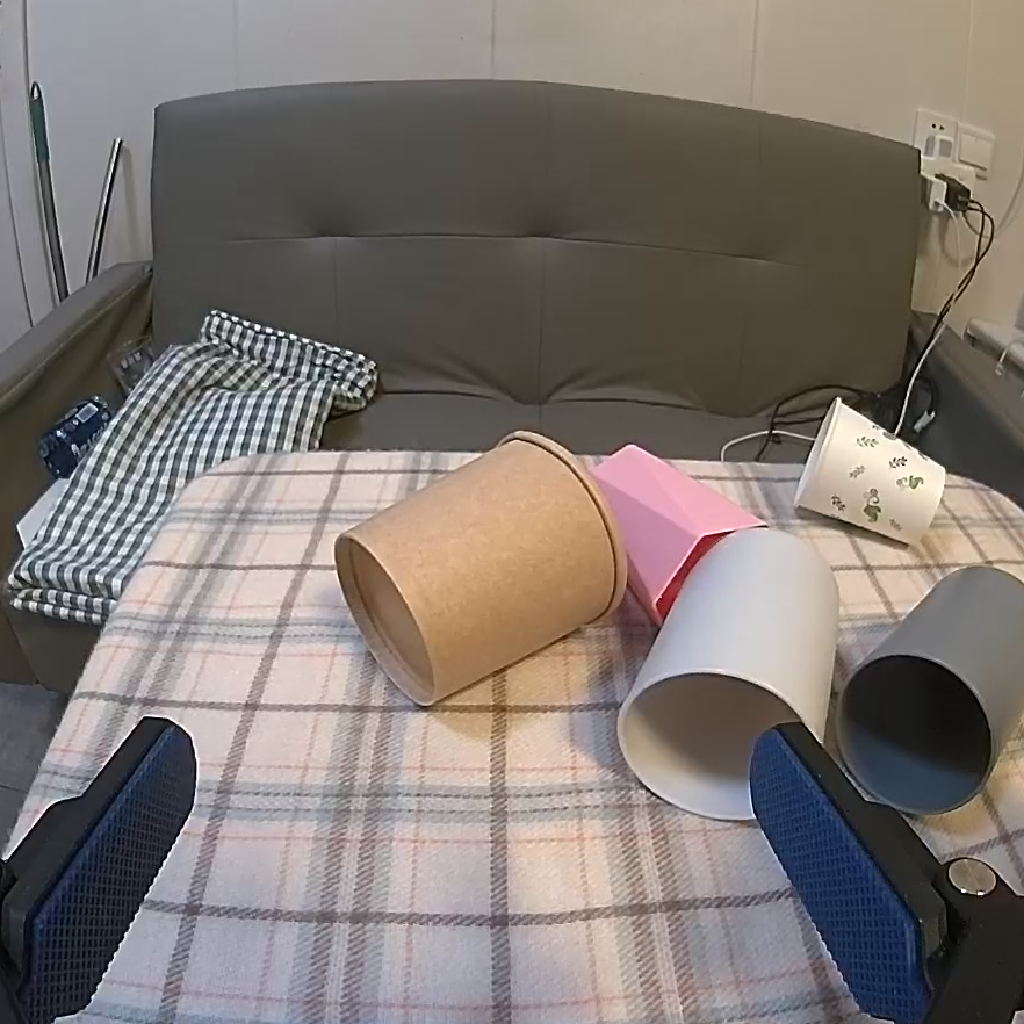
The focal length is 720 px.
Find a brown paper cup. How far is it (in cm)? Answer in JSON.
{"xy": [487, 563], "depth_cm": 25.3}
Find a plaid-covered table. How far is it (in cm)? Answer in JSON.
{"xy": [380, 895], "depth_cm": 20.9}
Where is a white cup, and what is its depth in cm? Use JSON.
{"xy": [740, 663], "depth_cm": 20.7}
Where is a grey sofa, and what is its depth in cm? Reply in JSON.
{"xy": [533, 268], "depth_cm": 92.6}
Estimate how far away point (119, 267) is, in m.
1.02
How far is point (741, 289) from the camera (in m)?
0.92
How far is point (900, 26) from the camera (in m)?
0.76
